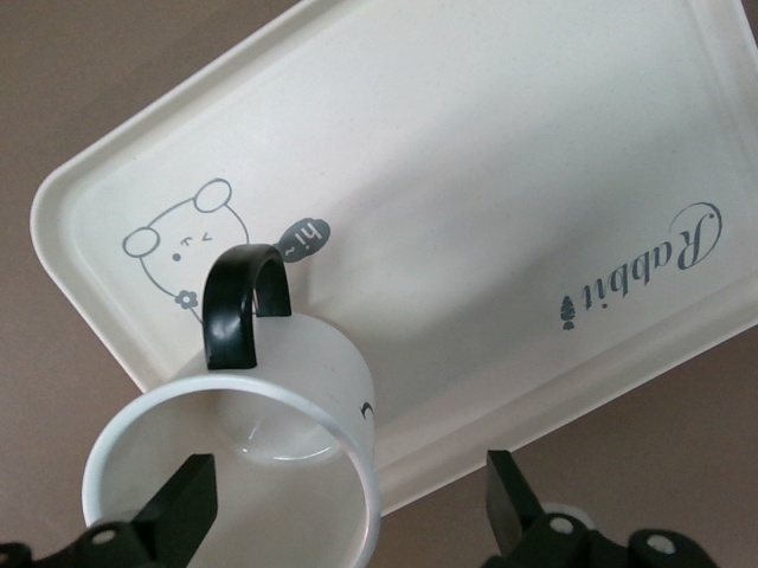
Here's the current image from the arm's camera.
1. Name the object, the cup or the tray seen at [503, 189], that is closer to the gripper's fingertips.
The cup.
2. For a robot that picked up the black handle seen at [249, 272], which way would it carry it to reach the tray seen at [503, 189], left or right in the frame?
Right.
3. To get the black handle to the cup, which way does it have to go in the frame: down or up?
Down.
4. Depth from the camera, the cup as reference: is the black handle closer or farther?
Closer.
